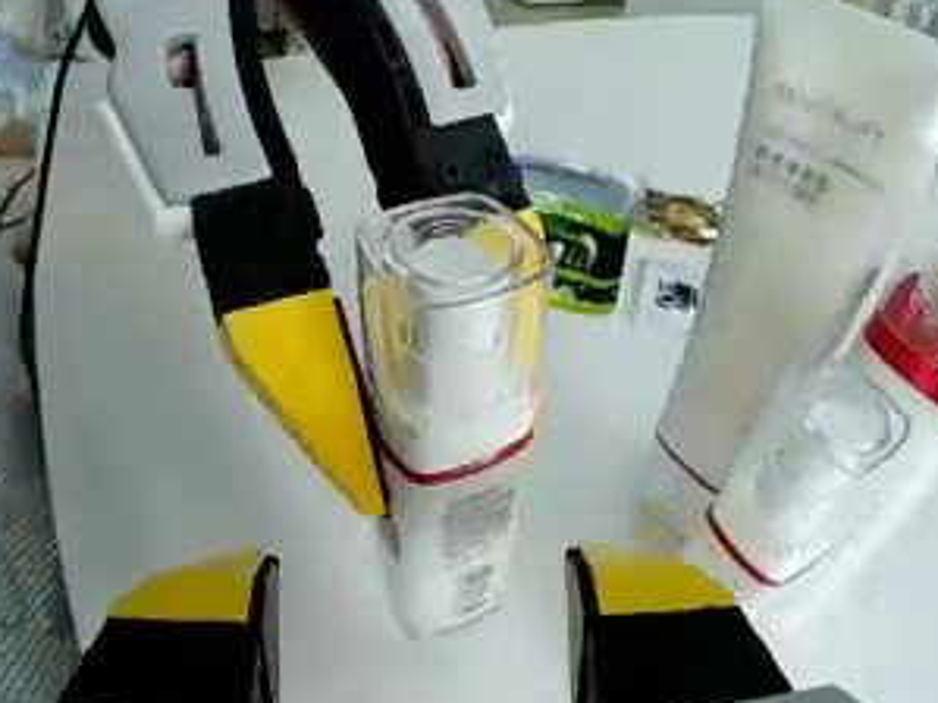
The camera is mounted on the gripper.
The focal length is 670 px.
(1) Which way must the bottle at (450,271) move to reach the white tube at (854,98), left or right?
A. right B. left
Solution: A. right
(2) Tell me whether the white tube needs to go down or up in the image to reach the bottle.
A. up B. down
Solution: B. down
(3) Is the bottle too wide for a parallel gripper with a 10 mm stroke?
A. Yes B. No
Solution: A. Yes
